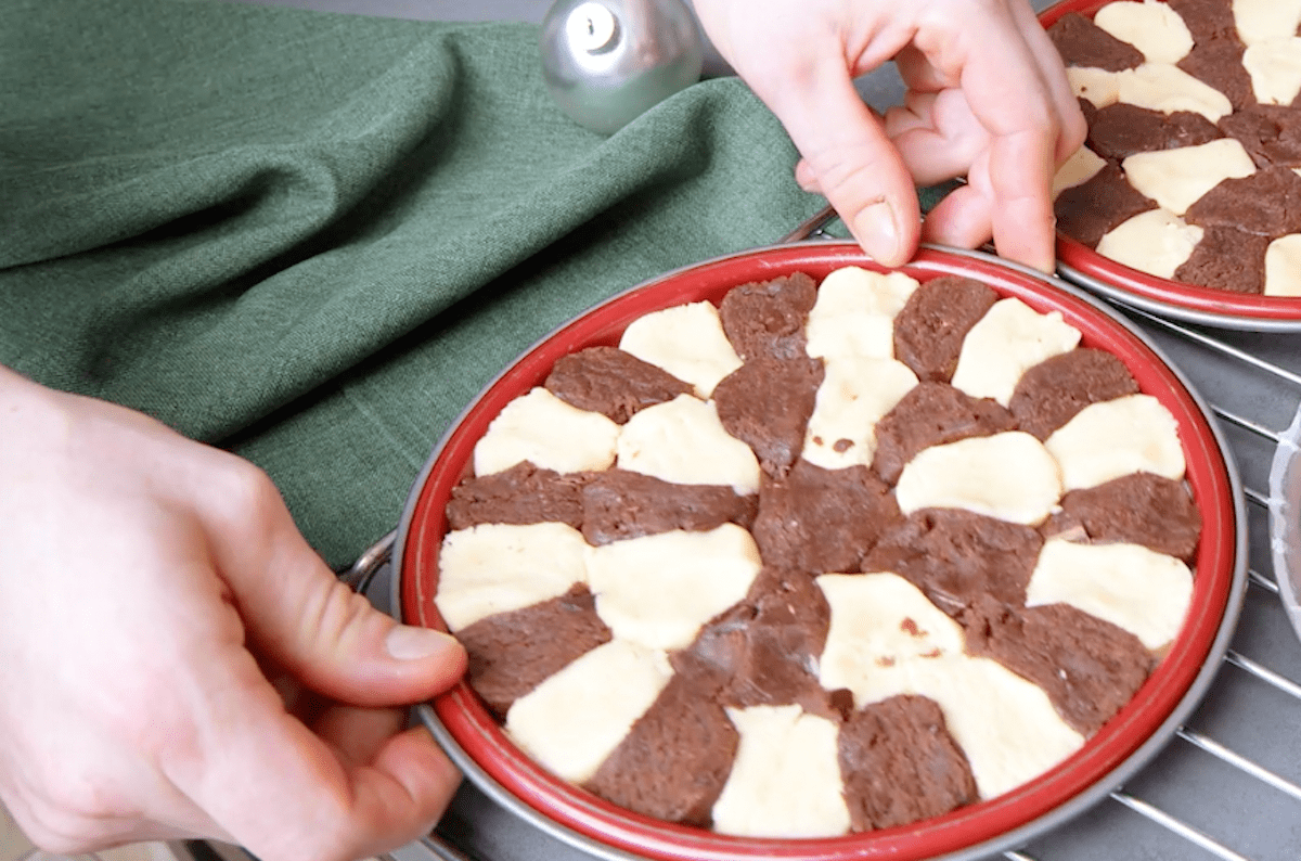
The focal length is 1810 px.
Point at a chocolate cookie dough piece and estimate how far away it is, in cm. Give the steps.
Location: (1063, 657)
Opposite edges: (964, 614), (1137, 690)
Apparent size = √((1137 − 964)² + (690 − 614)²) = 189 px
Physical size ≈ 5.2 cm
Depth = focal length × physical size / apparent size = 1810 × 5.2 / 189 = 49.8 cm
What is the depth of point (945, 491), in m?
0.543
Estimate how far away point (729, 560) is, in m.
0.531
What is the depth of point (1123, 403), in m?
0.556
